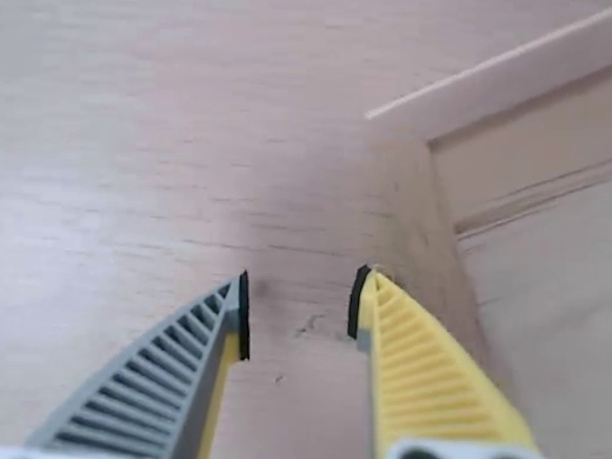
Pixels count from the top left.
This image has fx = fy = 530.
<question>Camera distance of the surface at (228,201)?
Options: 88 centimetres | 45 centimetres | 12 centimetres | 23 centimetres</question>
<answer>12 centimetres</answer>
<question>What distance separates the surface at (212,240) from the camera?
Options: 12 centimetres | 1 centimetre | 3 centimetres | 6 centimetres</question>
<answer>12 centimetres</answer>
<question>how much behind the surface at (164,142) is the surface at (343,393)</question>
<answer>2 centimetres</answer>
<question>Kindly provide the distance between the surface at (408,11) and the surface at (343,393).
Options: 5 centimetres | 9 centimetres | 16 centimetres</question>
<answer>9 centimetres</answer>
